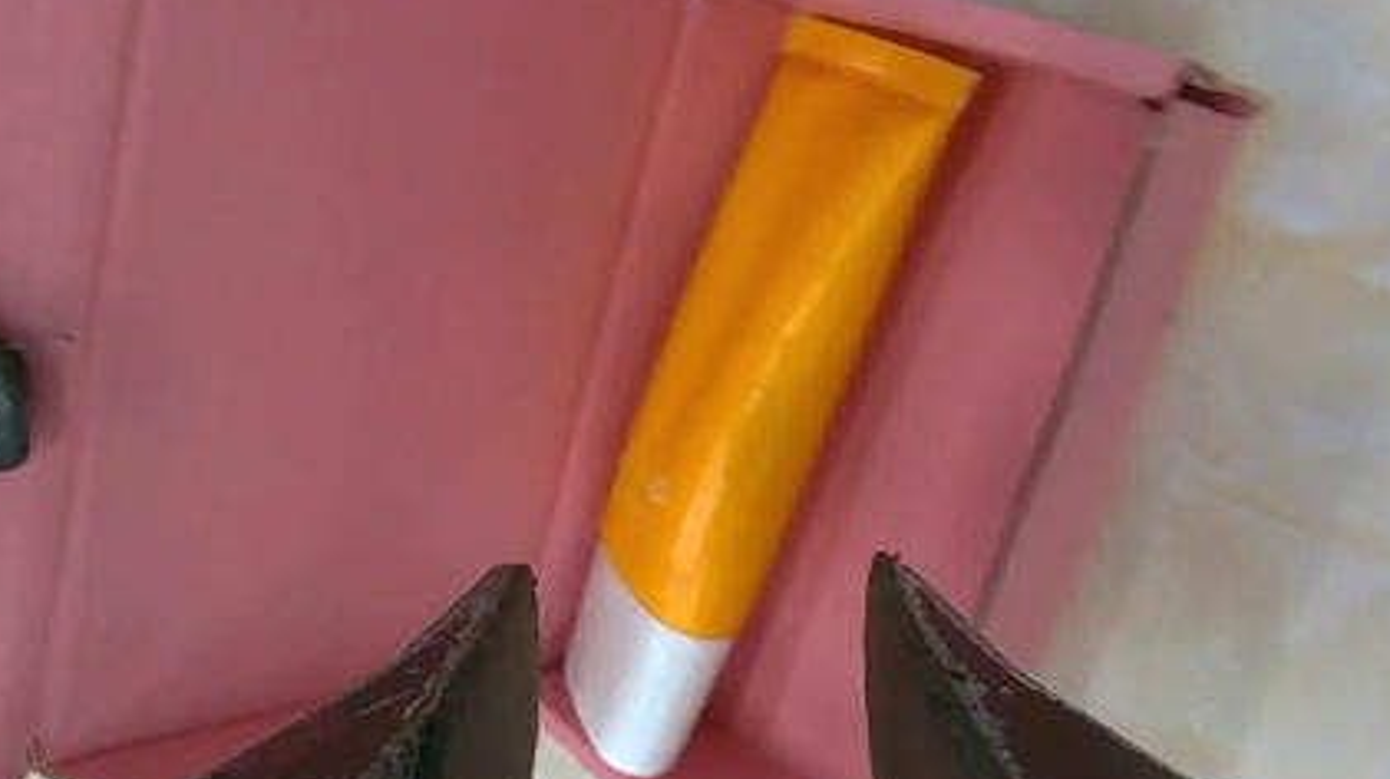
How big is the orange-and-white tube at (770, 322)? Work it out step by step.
Actual size ≈ 11.8 cm
Edges: (593, 748), (888, 41)
Apparent size = √((888 − 593)² + (748 − 41)²) = 766 px
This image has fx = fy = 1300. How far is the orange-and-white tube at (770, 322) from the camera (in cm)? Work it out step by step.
Depth = focal length × actual size / apparent size = 1300 × 11.8 / 766 = 20.0 cm
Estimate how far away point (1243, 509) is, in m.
0.21
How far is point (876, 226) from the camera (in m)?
0.18
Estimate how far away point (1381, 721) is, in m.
0.21
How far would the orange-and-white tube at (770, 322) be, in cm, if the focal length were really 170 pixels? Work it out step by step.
Depth = focal length × actual size / apparent size = 170 × 11.8 / 766 = 2.6 cm
